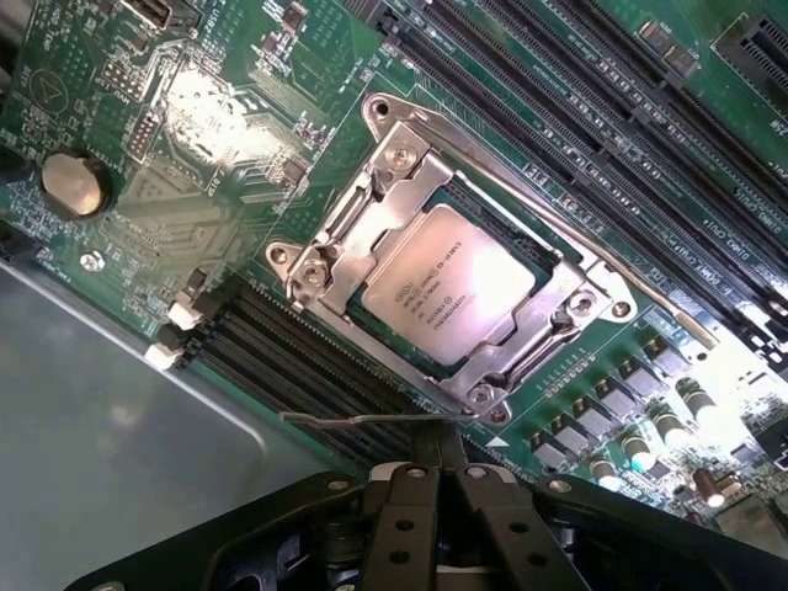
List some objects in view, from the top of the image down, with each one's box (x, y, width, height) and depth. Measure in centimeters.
1. green motherboard: [0, 0, 788, 525]; 14.9 cm
2. black memory slot: [480, 0, 308, 271]; 11.8 cm
3. black memory slot: [554, 0, 234, 214]; 11.7 cm
4. black memory slot: [424, 1, 359, 320]; 12.6 cm
5. black memory slot: [398, 30, 349, 301]; 12.4 cm
6. metal CPU socket bracket: [266, 94, 449, 332]; 14.2 cm
7. silver CPU processor: [266, 95, 371, 330]; 14.6 cm
8. gray square inductor: [362, 204, 174, 162]; 14.6 cm
9. cylindrical capacitor: [683, 390, 36, 37]; 15.1 cm
10. cylindrical capacitor: [654, 412, 36, 36]; 15.6 cm
11. cylindrical capacitor: [623, 436, 33, 36]; 16.3 cm
12. cylindrical capacitor: [590, 459, 33, 33]; 17.1 cm
13. cylindrical capacitor: [692, 469, 33, 40]; 16.5 cm

